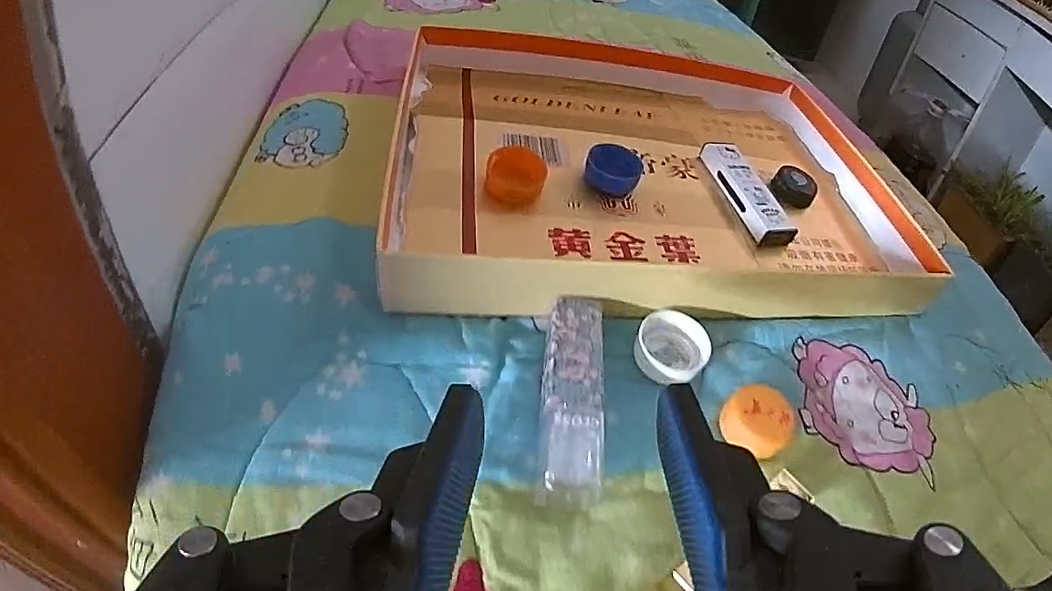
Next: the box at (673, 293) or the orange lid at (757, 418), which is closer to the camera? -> The orange lid
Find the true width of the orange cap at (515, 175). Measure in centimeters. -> 3.1 cm
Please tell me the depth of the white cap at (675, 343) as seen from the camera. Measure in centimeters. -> 22.3 cm
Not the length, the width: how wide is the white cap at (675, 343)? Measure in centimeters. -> 3.1 cm
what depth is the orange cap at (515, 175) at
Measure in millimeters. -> 273 mm
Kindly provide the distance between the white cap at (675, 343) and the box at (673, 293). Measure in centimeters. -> 2.1 cm
